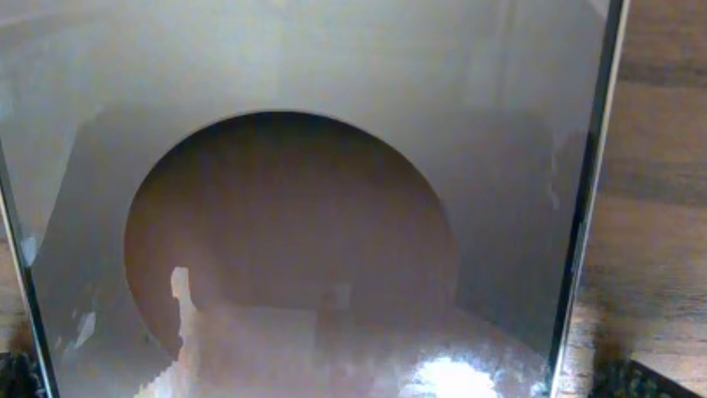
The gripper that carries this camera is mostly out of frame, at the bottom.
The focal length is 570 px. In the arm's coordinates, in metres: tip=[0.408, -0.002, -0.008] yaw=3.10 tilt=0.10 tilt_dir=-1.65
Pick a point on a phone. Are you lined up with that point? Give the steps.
Phone: at (295, 56)
Going straight down, the gripper lands at: (327, 390)
Gap right in the image ≈ -0.003 m
Gap up in the image ≈ 0.055 m
Image right, in the arm's axes = (cos(yaw), sin(yaw)) = (cos(3.10), sin(3.10)) = (-0.999, 0.042)
Image up, in the arm's axes = (-sin(yaw), cos(yaw)) = (-0.042, -0.999)
Move = gap right · image right + gap up · image up = -0.003 · (-0.999, 0.042) + 0.055 · (-0.042, -0.999) = (0.001, -0.055) m
Goal = tip + move = (0.408, -0.002) + (0.001, -0.055) = (0.409, -0.057) m
Distance to move = √(0.001² + (-0.055)²) = 0.055 m
Lined up (within 0.02 m)? 0.055 ≥ 0.02, so no
